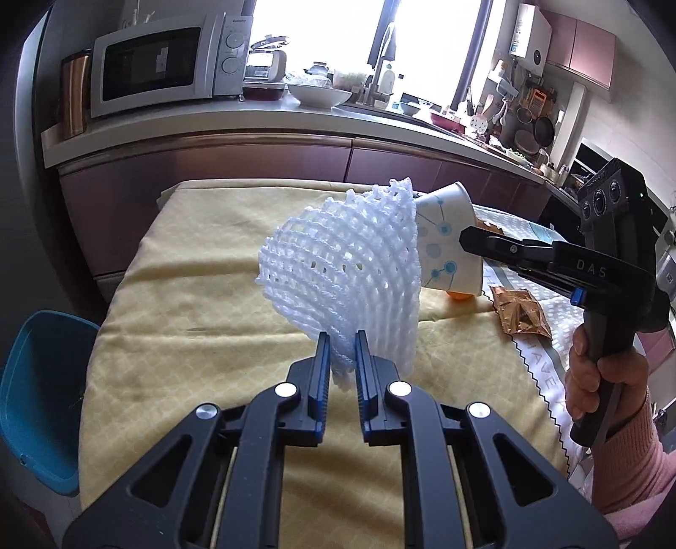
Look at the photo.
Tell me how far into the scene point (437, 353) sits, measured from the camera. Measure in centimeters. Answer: 19.8
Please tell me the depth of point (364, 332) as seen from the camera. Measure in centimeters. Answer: 11.7
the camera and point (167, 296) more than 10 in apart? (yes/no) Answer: no
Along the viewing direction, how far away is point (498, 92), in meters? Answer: 1.132
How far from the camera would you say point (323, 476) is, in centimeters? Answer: 11.4
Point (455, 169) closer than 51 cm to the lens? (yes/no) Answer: no
